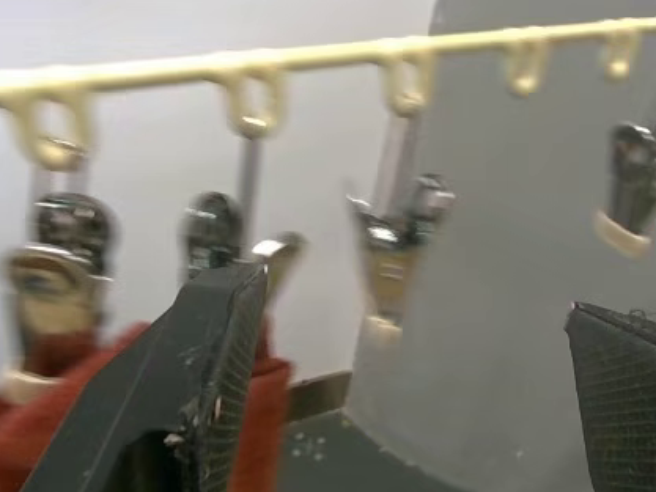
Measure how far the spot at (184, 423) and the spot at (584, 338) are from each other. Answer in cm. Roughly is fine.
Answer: 7 cm
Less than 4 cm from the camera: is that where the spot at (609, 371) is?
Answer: no
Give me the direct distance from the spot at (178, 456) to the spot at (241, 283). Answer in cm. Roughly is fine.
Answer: 3 cm
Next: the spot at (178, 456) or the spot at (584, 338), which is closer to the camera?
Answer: the spot at (178, 456)
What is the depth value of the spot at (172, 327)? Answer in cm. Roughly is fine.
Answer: 8 cm
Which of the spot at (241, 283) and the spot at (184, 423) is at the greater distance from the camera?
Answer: the spot at (241, 283)
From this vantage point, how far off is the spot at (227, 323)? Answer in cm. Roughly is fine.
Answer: 8 cm
